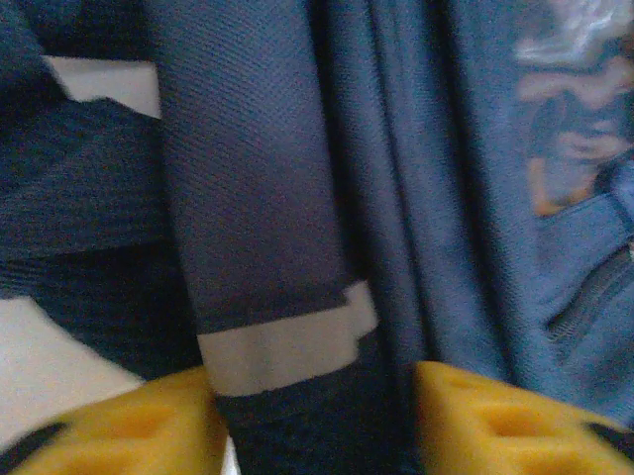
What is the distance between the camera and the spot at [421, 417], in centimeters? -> 8.7 cm.
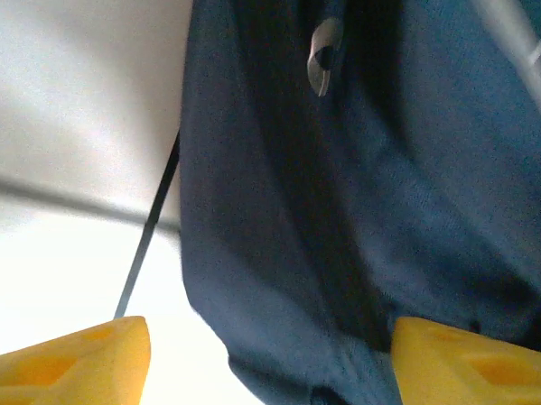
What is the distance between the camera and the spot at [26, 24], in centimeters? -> 10.0 cm.
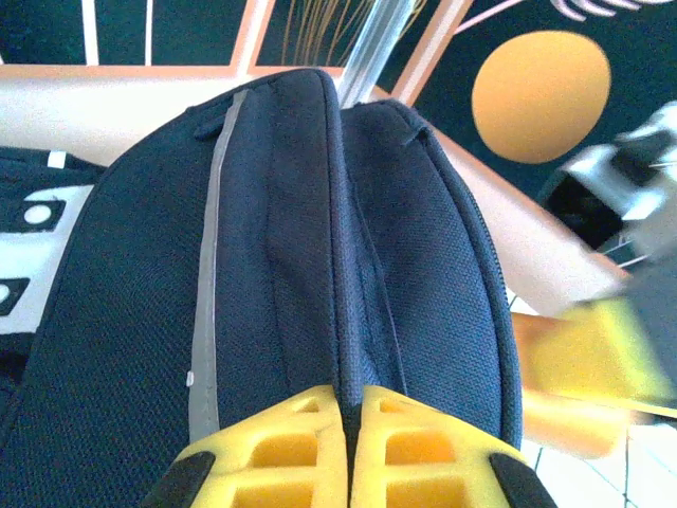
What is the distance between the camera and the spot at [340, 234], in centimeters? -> 11.0 cm.
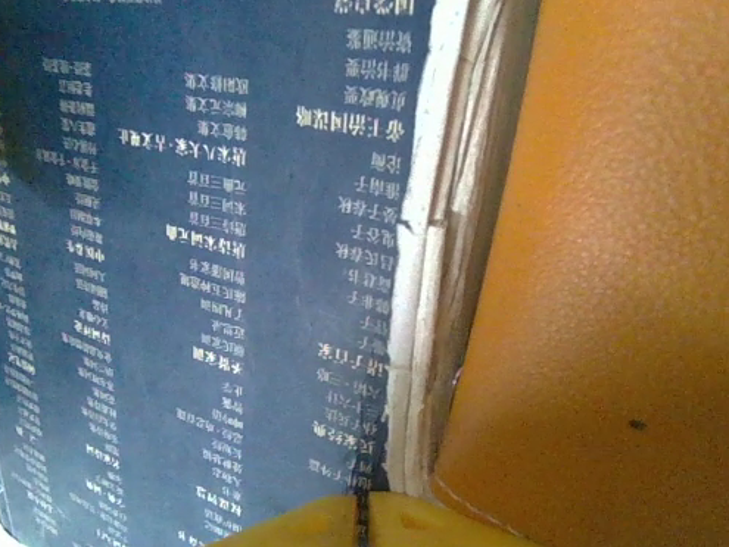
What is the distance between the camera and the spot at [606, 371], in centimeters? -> 6.0 cm.
